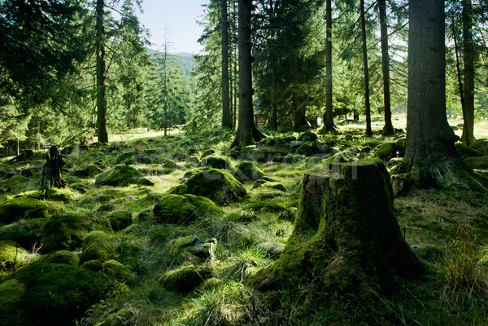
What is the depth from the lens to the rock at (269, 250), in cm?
305.9
